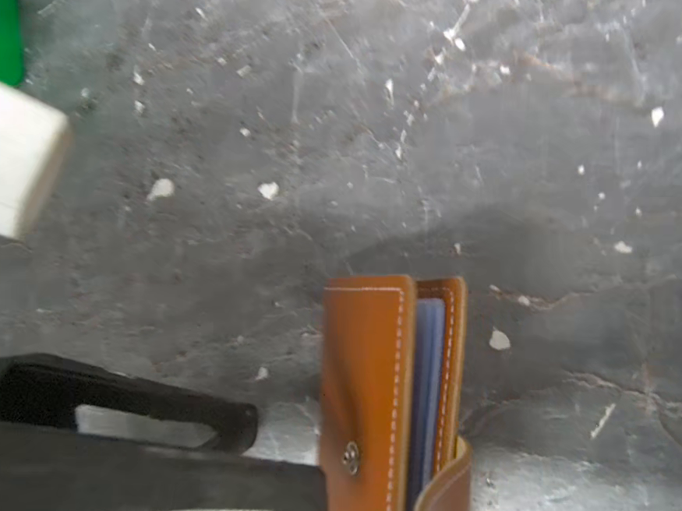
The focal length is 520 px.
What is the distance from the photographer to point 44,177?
0.14 meters

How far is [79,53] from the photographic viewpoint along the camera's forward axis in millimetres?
274

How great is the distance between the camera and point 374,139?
0.714 feet

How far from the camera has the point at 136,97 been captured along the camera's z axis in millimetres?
260

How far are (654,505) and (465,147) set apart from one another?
0.14m

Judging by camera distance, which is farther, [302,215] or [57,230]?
[57,230]

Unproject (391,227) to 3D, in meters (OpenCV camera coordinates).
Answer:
(0.021, -0.010, 0.211)

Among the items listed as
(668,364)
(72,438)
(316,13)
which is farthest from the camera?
(316,13)

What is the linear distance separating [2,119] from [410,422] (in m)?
0.12

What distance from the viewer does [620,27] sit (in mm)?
190

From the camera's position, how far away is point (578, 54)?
194mm

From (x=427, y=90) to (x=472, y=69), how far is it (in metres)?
0.02

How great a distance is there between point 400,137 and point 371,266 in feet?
0.17

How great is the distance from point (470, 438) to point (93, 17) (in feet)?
0.82

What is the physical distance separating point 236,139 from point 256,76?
0.03m

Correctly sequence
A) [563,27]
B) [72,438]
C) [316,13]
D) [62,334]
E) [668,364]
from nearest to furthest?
1. [72,438]
2. [668,364]
3. [563,27]
4. [316,13]
5. [62,334]

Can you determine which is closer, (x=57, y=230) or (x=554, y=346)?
(x=554, y=346)

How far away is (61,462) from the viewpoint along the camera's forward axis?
4.28 inches

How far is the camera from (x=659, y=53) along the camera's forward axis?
183 millimetres

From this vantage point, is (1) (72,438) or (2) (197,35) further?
(2) (197,35)

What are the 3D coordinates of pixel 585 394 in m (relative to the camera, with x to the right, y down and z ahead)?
(0.090, 0.048, 0.178)

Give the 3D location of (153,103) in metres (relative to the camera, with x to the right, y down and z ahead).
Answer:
(-0.082, -0.064, 0.256)

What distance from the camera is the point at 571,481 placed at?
0.18 meters
